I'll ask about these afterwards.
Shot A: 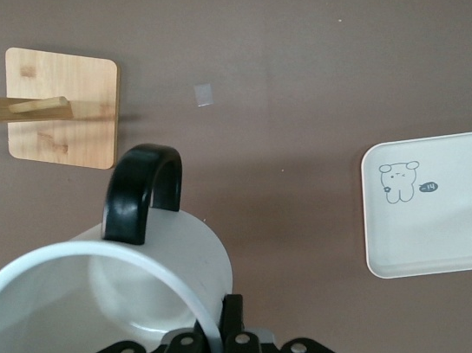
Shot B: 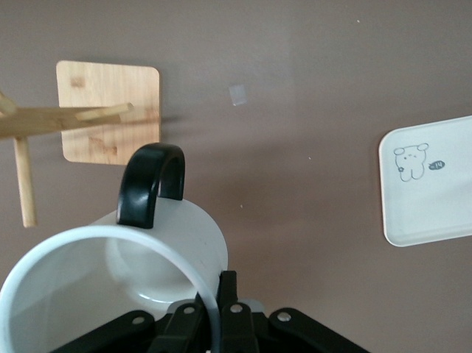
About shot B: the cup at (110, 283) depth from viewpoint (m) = 0.19
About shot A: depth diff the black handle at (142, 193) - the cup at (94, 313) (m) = -0.06
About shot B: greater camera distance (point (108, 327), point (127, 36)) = point (127, 36)
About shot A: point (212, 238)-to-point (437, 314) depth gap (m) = 0.37
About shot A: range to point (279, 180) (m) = 0.51
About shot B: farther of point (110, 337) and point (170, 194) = point (170, 194)
